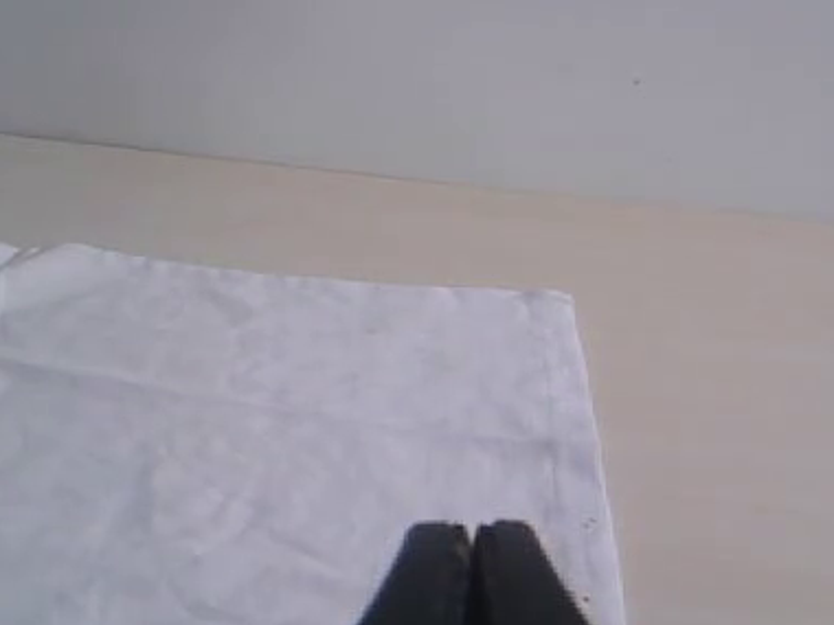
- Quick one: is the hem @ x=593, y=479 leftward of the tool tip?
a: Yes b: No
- b
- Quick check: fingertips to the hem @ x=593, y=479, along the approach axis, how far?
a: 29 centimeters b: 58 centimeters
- a
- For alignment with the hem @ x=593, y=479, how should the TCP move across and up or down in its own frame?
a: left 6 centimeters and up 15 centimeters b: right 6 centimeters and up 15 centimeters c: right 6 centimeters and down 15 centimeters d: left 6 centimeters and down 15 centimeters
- c
